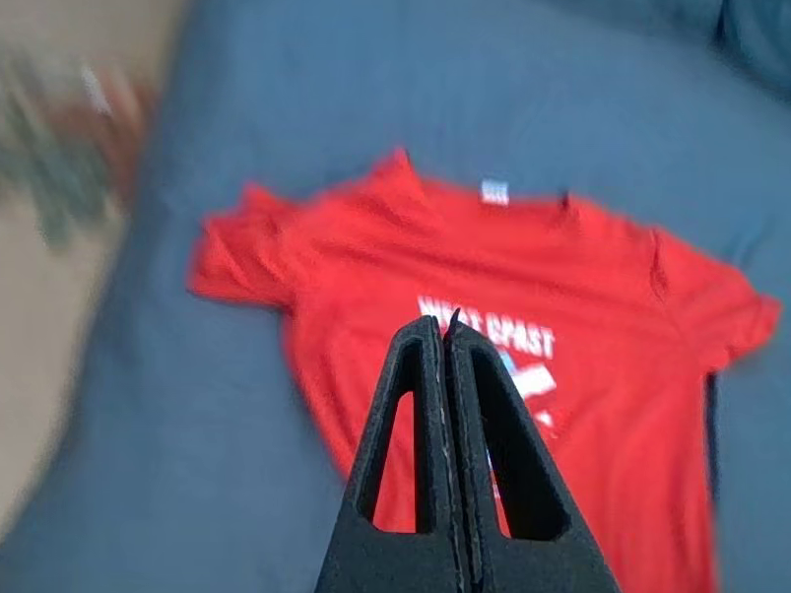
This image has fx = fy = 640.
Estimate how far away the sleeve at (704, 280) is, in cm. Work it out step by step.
Actual span ≈ 14.3 cm
Opposite edges: (678, 239), (750, 351)
Span in the image = √((750 - 678)² + (351 - 239)²) = 133 px
Depth = focal length · actual span / span in the image = 640 · 14.3 / 133 = 68.8 cm
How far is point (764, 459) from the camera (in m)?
0.599
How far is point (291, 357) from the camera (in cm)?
48.6
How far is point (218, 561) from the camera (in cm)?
42.5
